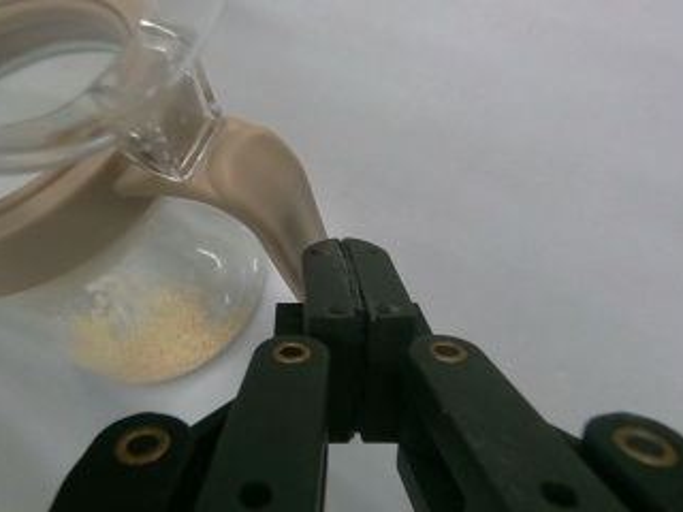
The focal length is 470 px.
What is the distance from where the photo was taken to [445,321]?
0.496 feet

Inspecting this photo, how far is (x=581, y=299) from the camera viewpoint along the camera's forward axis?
14.9cm

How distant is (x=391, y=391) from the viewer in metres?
0.075

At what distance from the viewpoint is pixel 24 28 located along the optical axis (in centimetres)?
10.7

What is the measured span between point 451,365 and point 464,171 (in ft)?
0.407

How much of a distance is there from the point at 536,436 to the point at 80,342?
0.526ft

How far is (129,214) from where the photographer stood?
3.34 inches

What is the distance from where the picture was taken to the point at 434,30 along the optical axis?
0.716 ft

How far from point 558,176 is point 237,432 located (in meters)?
0.157

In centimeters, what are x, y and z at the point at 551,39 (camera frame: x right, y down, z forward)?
(9.0, -9.3, 20.6)

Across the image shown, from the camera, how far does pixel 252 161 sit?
79 millimetres

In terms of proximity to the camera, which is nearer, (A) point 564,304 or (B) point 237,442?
(B) point 237,442

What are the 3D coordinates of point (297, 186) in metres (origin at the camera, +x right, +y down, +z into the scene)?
(-0.007, -0.012, 0.077)

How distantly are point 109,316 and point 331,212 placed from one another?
0.092 meters

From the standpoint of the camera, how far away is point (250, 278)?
0.546 ft

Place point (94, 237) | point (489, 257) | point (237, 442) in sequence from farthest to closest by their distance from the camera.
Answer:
point (489, 257) > point (94, 237) > point (237, 442)

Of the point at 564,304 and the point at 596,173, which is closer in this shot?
the point at 564,304

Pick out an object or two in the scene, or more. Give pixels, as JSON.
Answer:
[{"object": "clear glass jar", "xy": [163, 289]}, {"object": "beige sealing ring", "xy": [13, 250]}]
